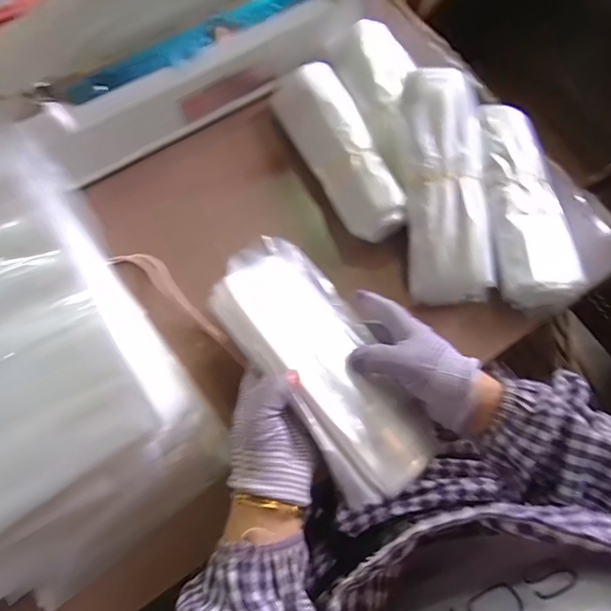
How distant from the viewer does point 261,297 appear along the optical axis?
1.298 feet

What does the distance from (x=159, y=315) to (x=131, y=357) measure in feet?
0.344

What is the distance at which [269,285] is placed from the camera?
405 mm

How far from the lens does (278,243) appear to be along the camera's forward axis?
1.380ft

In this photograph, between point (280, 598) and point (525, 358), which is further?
point (525, 358)

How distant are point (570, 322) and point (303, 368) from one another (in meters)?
0.837

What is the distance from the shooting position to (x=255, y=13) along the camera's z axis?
0.503m

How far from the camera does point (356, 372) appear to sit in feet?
1.223

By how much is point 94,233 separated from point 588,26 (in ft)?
2.472

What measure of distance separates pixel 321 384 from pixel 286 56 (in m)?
0.393

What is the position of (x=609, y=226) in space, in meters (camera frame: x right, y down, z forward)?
(0.341, -0.087, 0.498)

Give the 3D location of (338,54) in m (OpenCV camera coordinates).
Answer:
(0.039, -0.289, 0.540)

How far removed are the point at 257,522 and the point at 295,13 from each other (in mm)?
517

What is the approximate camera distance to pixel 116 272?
448 millimetres

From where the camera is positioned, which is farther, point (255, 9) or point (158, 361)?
point (255, 9)

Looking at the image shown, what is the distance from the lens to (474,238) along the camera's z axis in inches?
17.72

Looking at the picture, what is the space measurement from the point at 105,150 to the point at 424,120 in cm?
33.3

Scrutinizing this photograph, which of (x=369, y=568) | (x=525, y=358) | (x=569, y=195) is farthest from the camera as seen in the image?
(x=525, y=358)

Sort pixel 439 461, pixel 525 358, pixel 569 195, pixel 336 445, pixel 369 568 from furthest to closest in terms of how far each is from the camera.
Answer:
pixel 525 358
pixel 569 195
pixel 439 461
pixel 336 445
pixel 369 568

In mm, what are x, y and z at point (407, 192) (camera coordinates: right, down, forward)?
(106, -115, 468)

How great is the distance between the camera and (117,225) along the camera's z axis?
21.19 inches

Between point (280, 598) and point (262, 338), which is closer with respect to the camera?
point (280, 598)

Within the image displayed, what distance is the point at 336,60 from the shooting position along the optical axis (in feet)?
1.777
